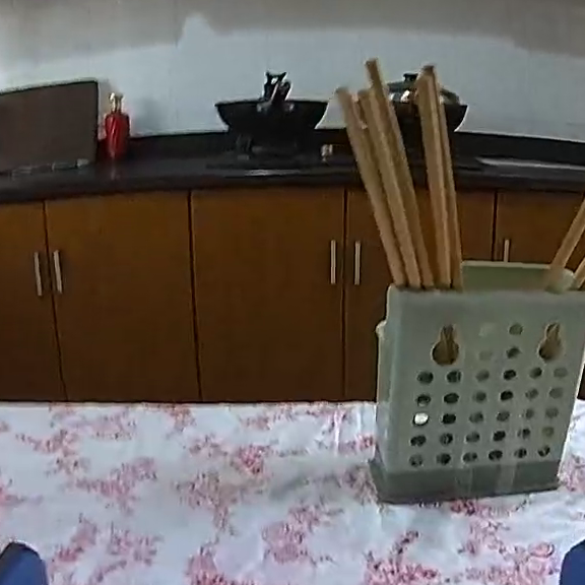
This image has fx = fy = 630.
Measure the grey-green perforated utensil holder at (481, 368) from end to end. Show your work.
Actual size ≈ 15.4 cm
Endpoints: (480, 496), (490, 262)
Apparent size = √((490 - 480)² + (496 - 262)²) = 234 px
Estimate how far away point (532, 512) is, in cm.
38.2
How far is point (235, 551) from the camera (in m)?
0.35
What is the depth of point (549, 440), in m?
0.39
